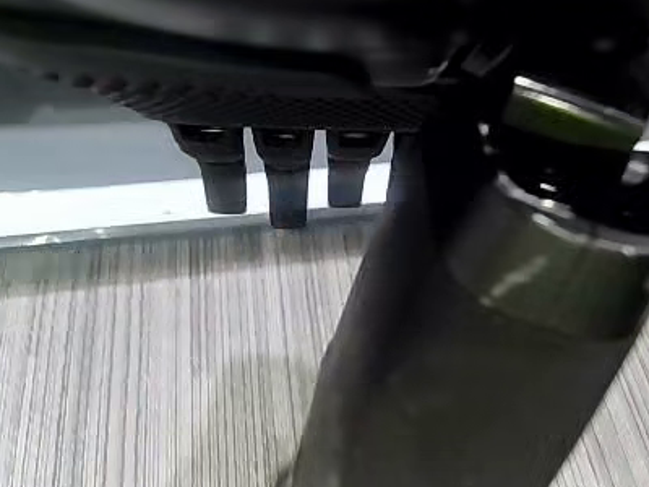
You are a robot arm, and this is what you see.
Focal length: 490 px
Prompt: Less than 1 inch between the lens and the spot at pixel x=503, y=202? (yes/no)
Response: no

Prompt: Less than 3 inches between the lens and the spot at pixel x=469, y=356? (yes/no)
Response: yes

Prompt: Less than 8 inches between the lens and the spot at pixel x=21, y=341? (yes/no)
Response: no

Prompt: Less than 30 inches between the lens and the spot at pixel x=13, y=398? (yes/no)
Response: yes

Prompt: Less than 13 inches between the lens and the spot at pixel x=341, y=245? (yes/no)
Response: no

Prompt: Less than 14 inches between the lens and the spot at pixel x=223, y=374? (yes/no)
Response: no

